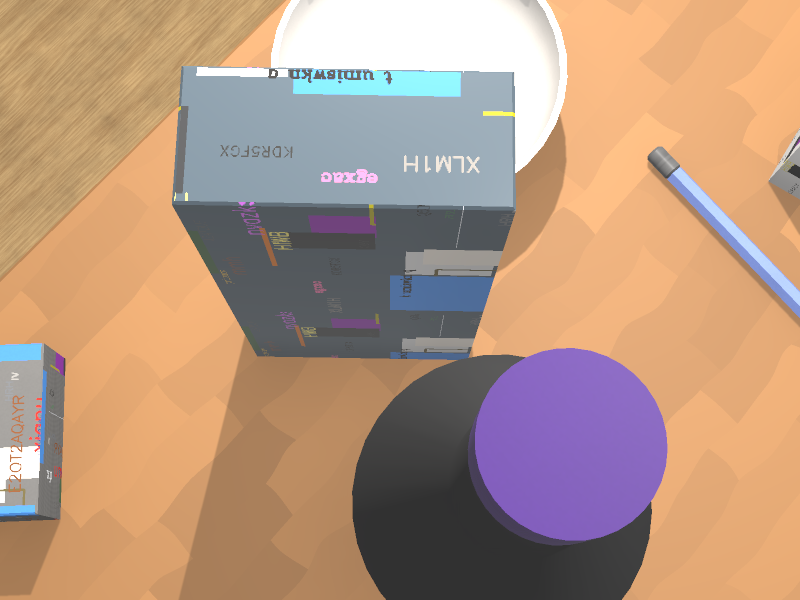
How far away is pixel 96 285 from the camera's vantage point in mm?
494

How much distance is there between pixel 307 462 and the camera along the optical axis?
476 millimetres

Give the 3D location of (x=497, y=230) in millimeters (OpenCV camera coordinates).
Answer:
(27, -19, 314)

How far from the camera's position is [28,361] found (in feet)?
1.484

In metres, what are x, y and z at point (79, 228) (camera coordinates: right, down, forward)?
(-0.141, -0.031, 0.501)

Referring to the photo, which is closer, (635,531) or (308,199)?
(635,531)

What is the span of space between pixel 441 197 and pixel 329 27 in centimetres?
23.5

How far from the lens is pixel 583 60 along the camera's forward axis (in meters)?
0.523

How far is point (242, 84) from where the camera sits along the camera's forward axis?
0.305m

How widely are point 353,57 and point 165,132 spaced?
0.091 m

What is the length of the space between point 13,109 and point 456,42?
112.3cm

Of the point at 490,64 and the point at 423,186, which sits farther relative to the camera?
the point at 490,64

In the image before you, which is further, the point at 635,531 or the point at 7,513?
the point at 7,513

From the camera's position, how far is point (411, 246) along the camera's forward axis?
329 mm

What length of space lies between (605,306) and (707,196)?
6.6cm

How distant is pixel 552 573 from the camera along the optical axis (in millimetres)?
242

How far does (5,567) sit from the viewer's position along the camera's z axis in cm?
46.4
